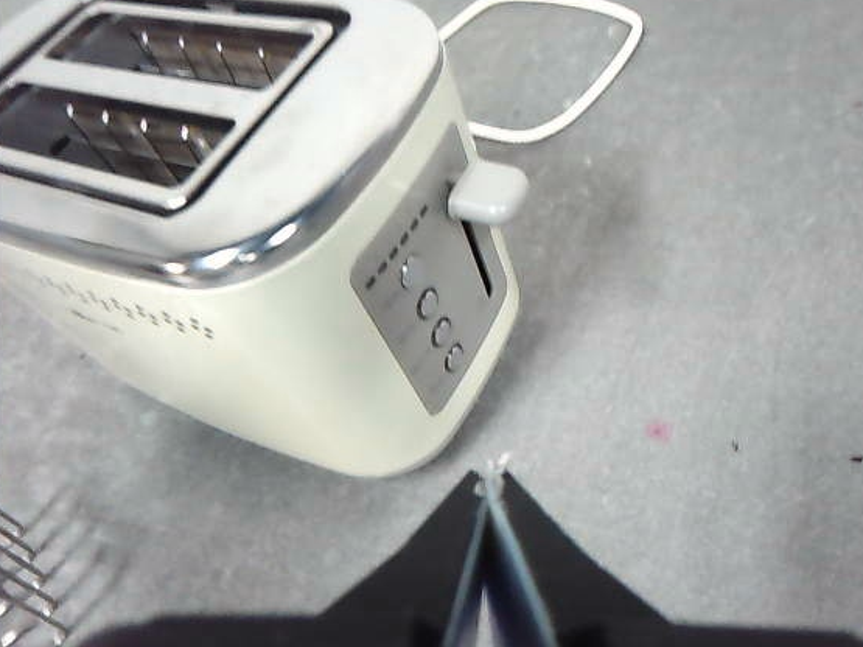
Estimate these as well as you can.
in-plane offset from the tool axis to the lever - Left 0.2 in, up 1.2 in
TCP to the lever along tool axis - 6.6 in
